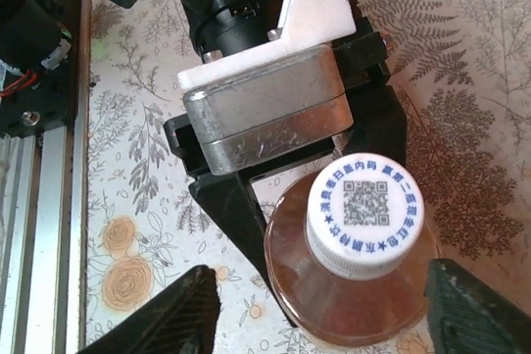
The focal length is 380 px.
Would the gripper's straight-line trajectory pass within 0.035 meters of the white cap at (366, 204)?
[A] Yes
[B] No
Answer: A
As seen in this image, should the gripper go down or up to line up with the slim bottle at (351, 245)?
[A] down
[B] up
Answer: B
